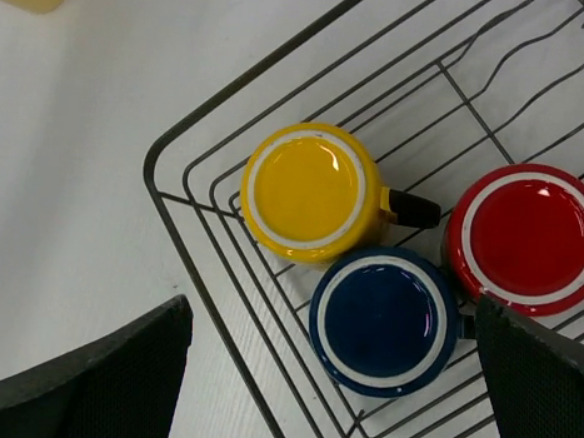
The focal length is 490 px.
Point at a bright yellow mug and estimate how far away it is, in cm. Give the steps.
Pixel: (318, 202)
Edges: (289, 258), (371, 157)
Size in pixels = √((371 − 289)² + (258 − 157)²) = 130 px
Physical size ≈ 7.4 cm
Distance = focal length × physical size ÷ size in pixels = 490 × 7.4 ÷ 130 = 27.9 cm
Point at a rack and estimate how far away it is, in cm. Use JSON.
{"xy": [529, 64], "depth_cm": 37.1}
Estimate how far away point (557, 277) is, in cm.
24.7
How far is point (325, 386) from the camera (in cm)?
36.8
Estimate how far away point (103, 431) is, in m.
0.093
